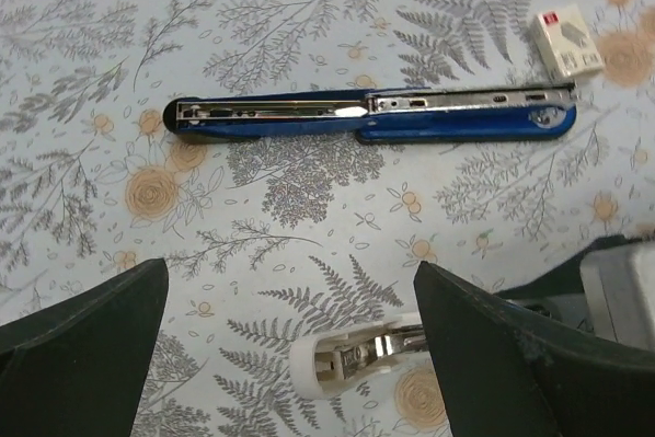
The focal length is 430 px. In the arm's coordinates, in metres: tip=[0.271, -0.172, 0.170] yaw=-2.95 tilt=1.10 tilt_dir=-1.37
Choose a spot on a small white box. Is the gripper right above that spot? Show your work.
Small white box: at (561, 35)
Spot straight below the gripper: (296, 294)
Error right in the image ~ 0.188 m
Error up in the image ~ 0.183 m
Image right, in the arm's axes = (cos(yaw), sin(yaw)) = (cos(-2.95), sin(-2.95)) = (-0.982, -0.190)
Image up, in the arm's axes = (-sin(yaw), cos(yaw)) = (0.190, -0.982)
Move = error right * image right + error up * image up = 0.188 * (-0.982, -0.190) + 0.183 * (0.190, -0.982) = (-0.150, -0.215) m
New position = tip + move = (0.271, -0.172) + (-0.150, -0.215) = (0.121, -0.387) m
Length of the move = sqrt((-0.150)**2 + (-0.215)**2) = 0.262 m
Lined up (within 0.02 m)? 0.262 >= 0.02, so no
